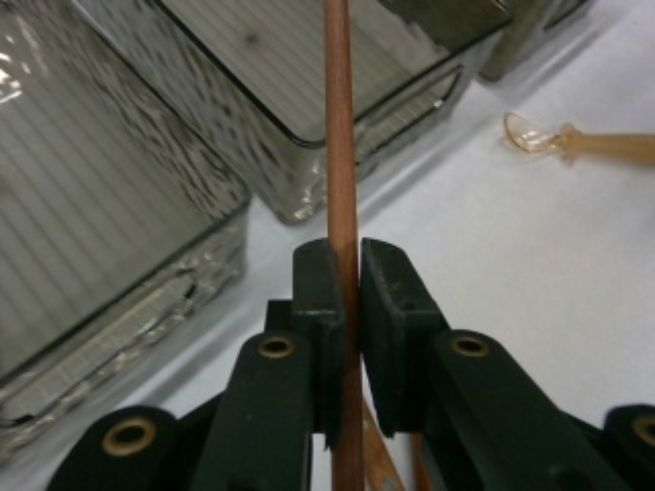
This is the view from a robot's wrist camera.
The distance between the lens and the point at (533, 82) is 33.2 centimetres.
The estimated depth of the point at (168, 134) from the camera is 19.9 centimetres.
Of the point at (82, 140) and the point at (428, 146), the shallower in depth is the point at (82, 140).
Of the point at (230, 453) and the point at (568, 207), the camera is closer to the point at (230, 453).
The camera is separated from the point at (185, 213) by 24.0 centimetres.
